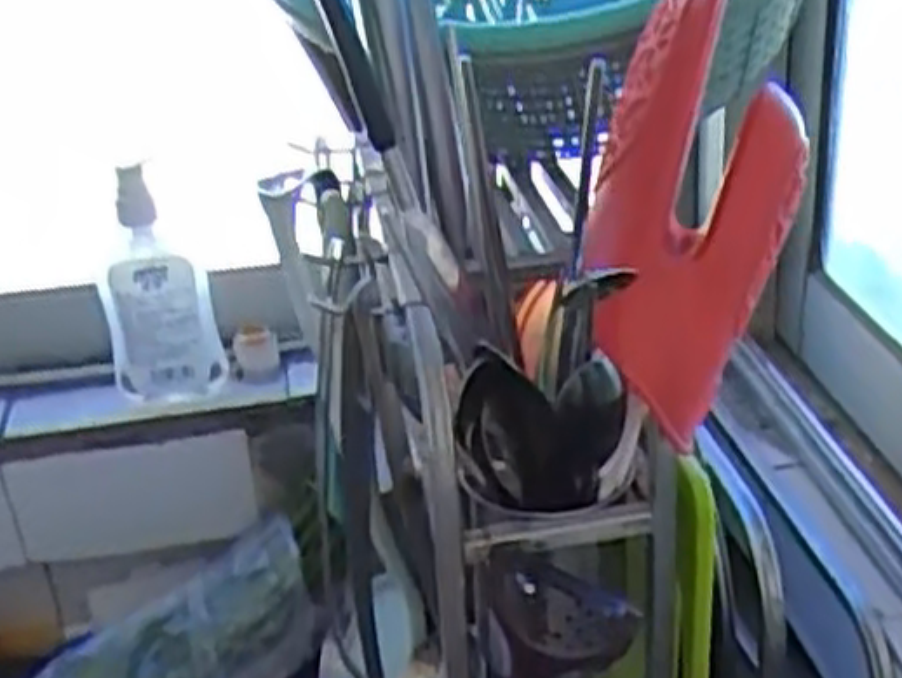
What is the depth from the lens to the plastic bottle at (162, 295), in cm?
78.9
